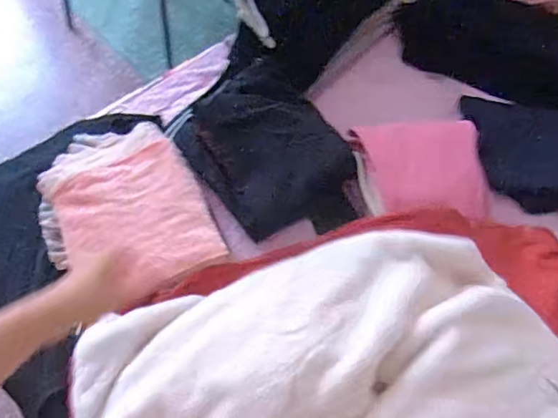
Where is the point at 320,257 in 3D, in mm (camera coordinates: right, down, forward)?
(66, 76, 793)

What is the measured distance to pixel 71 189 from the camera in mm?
876

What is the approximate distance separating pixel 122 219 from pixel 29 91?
3.403ft

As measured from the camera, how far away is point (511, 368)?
0.752 m

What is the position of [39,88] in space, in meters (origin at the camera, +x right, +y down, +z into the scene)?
(-0.795, -0.400, 1.651)

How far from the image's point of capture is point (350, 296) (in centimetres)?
74.3

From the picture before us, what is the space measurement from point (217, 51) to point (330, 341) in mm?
757

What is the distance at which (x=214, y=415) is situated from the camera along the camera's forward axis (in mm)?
652

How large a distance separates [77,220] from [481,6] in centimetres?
109.6

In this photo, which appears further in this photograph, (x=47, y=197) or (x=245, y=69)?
(x=245, y=69)

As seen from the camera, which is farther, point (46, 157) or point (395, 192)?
point (46, 157)

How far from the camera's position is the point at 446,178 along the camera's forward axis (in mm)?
898

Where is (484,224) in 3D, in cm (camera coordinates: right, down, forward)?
(36.3, 2.7, 89.1)

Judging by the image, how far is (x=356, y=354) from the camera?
694 mm

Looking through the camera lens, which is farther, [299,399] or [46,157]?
[46,157]

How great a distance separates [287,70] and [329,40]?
130mm

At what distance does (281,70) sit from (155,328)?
0.568 meters

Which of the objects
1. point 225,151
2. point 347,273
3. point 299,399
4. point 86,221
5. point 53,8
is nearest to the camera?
point 299,399

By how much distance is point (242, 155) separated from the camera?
3.120 feet

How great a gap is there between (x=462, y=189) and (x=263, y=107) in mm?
398

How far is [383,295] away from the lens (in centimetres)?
74.4

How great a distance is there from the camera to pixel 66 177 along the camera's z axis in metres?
0.892

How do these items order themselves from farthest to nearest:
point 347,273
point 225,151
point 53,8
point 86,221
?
point 53,8, point 225,151, point 86,221, point 347,273
